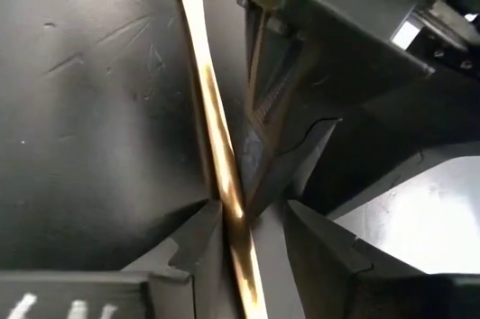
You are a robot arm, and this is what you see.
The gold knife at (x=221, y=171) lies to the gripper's left.
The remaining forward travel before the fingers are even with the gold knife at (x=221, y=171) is 0.005 m.
